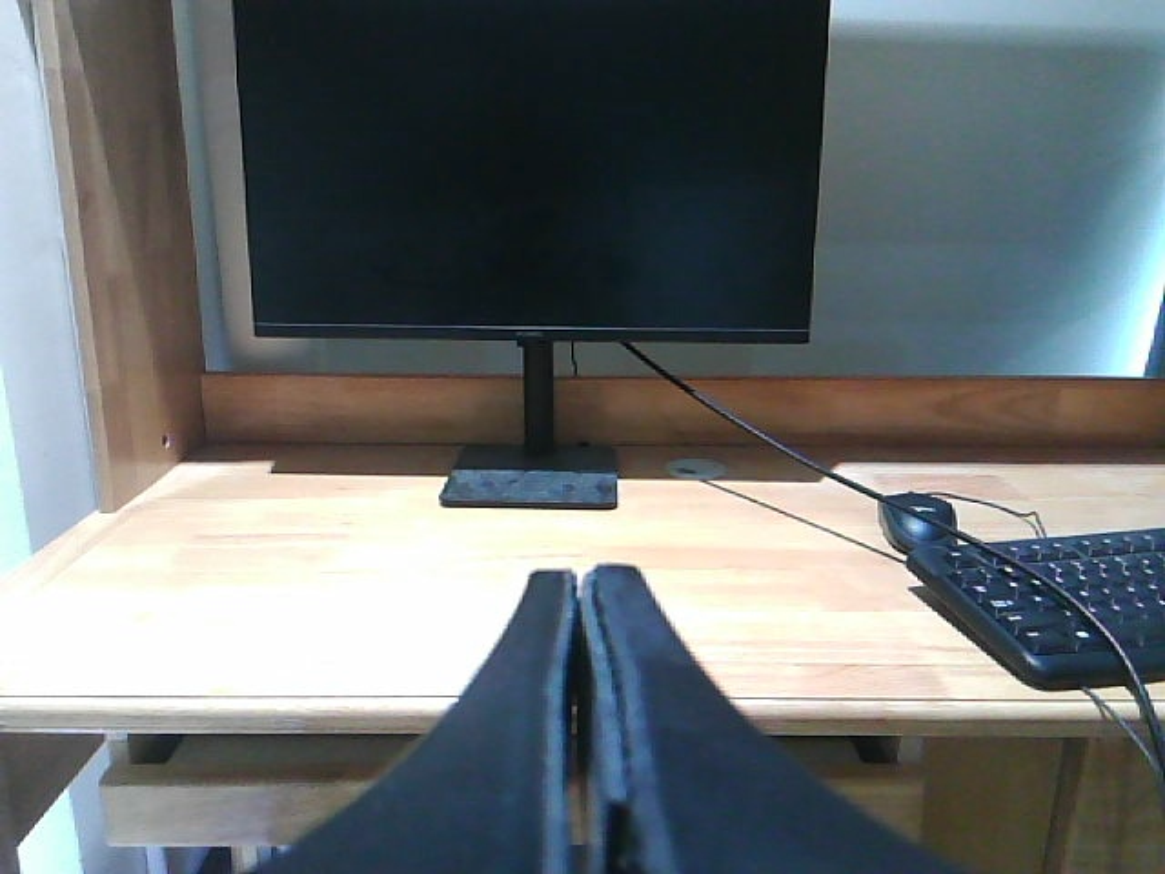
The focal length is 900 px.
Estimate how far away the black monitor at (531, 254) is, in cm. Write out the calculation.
Real size ≈ 52.7 cm
Edge pixels: (250, 254), (812, 254)
Apparent size = 812 - 250 = 562 px
Distance = focal length × real size / apparent size = 900 × 52.7 / 562 = 84.4 cm
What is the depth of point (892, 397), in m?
1.050
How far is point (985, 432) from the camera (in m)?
1.062
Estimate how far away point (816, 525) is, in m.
0.822
